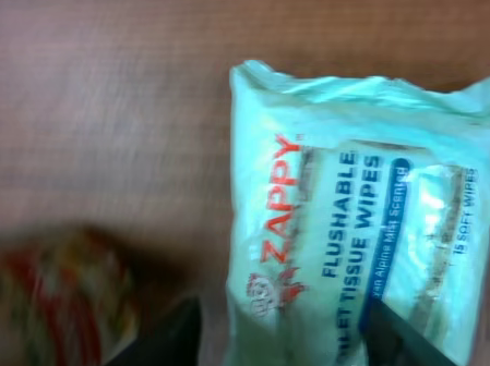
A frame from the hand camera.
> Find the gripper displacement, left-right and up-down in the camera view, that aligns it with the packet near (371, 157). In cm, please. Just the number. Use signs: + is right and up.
2.0, 4.4
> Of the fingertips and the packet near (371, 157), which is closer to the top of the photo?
the packet near (371, 157)
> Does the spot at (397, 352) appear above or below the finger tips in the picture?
below
